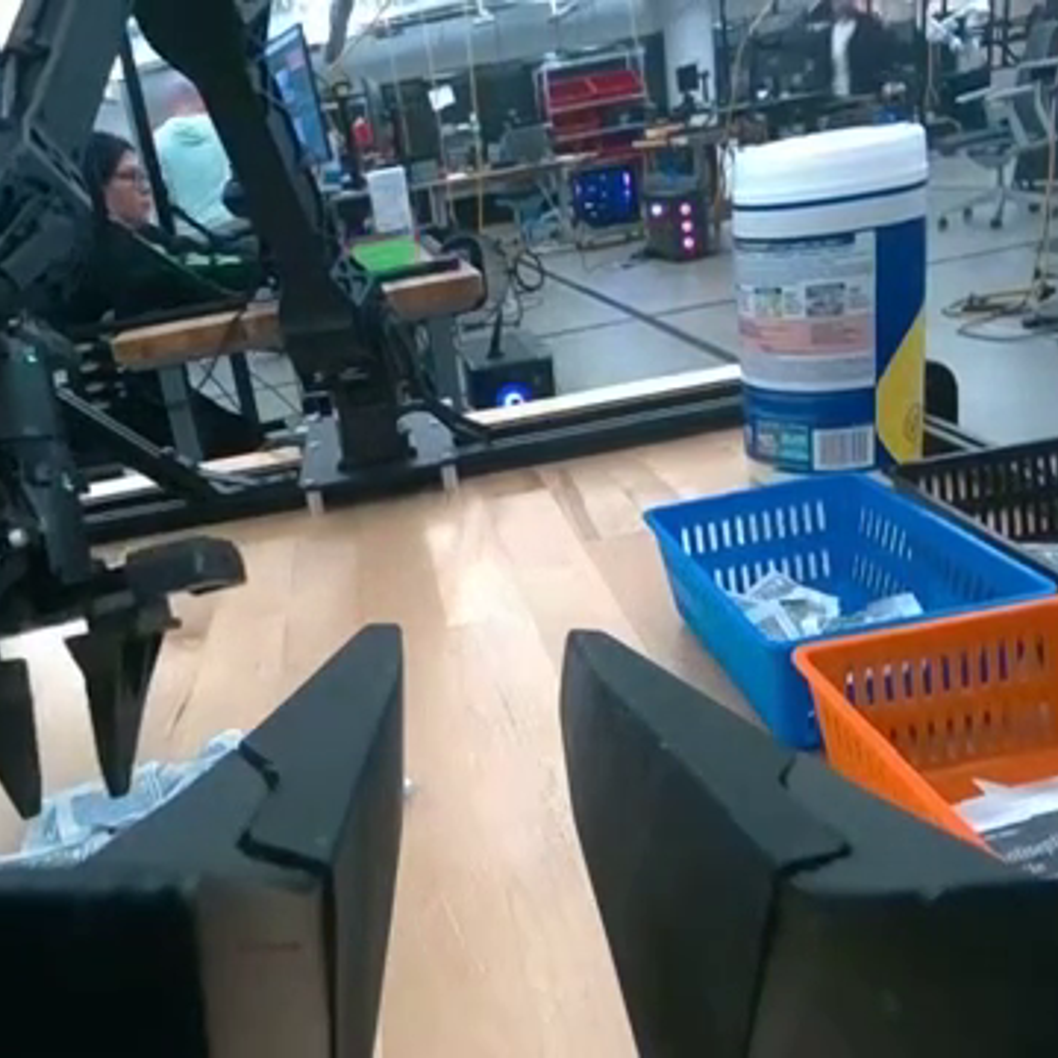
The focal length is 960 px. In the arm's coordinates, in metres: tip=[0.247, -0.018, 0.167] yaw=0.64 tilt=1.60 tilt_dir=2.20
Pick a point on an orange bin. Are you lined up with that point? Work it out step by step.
Orange bin: pixel (1027, 692)
Where the gripper would land if lowered straight down: below the picture
Gap right in the picture ≈ 0.208 m
Gap up in the picture ≈ 0.227 m
Picture right, in the arm's axes = (cos(yaw), sin(yaw)) = (cos(0.64), sin(0.64)) = (0.802, 0.597)
Picture up, in the arm's axes = (-sin(yaw), cos(yaw)) = (-0.597, 0.802)
Move = gap right × picture right + gap up × picture up = 0.208 × (0.802, 0.597) + 0.227 × (-0.597, 0.802) = (0.031, 0.306) m
Goal = tip + move = (0.247, -0.018) + (0.031, 0.306) = (0.278, 0.288) m
Distance to move = √(0.031² + 0.306²) = 0.308 m
Lined up (within 0.02 m)? 0.308 ≥ 0.02, so no
